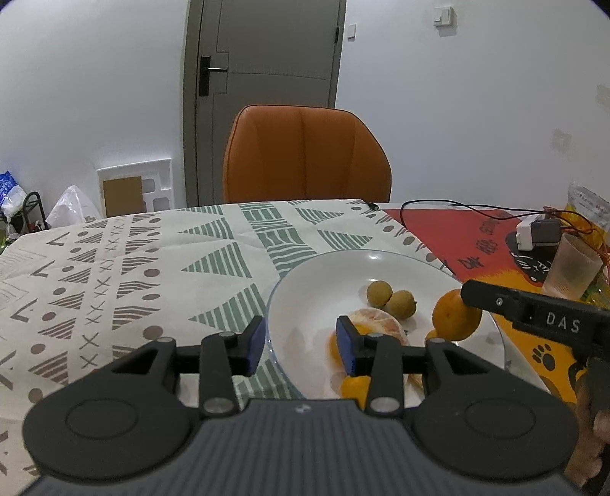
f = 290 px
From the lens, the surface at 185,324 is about 23 centimeters away.
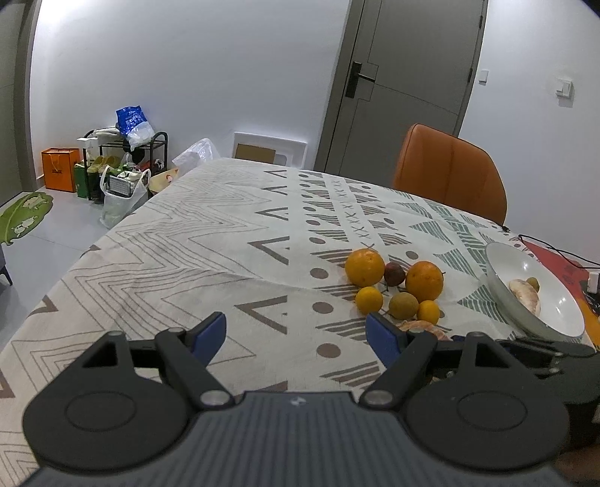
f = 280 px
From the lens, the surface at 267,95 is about 151 centimeters away.
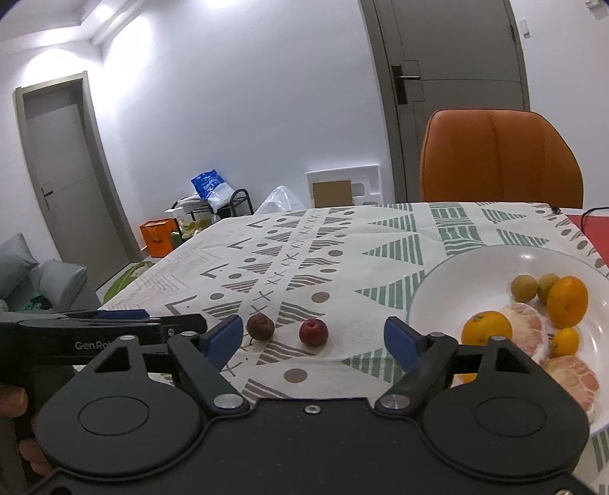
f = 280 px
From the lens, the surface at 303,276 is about 33 centimeters away.
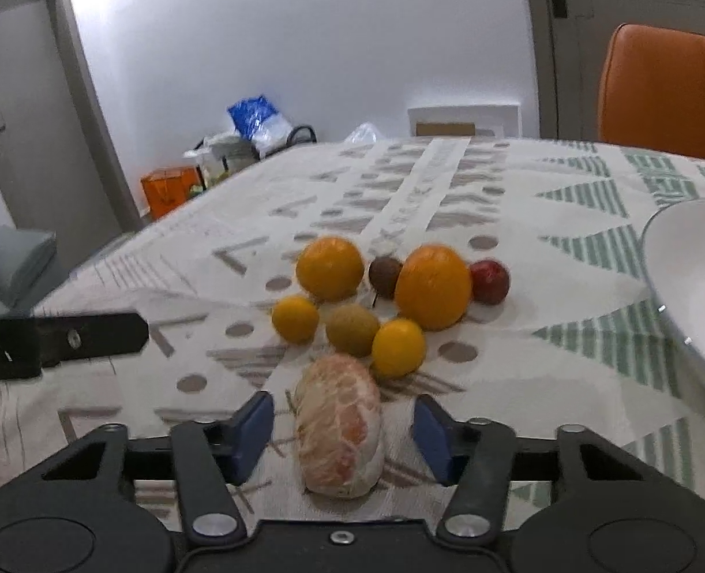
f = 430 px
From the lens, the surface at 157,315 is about 28 centimeters away.
